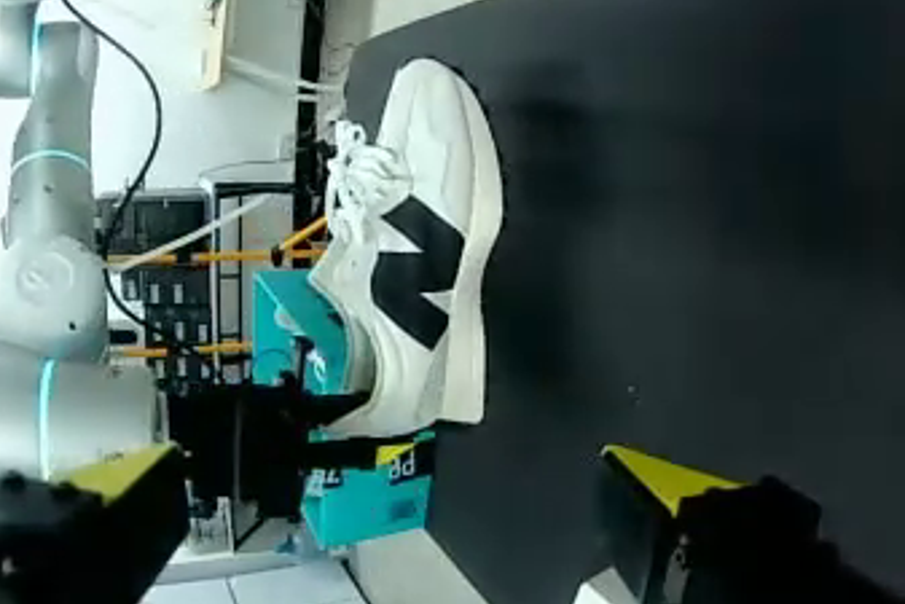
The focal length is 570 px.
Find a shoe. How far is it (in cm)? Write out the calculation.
Location: (414, 191)
Endpoints: (388, 436), (425, 59)
Span in pixels = sqrt((425 - 388)**2 + (436 - 59)**2) = 379 px
Real span ~ 28.1 cm
Distance from the camera = focal length * real span / span in pixels = 570 * 28.1 / 379 = 42.3 cm
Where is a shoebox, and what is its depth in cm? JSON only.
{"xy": [355, 506], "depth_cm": 68.1}
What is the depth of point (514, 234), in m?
0.56
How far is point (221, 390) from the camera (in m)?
0.37
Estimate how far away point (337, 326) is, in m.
0.74
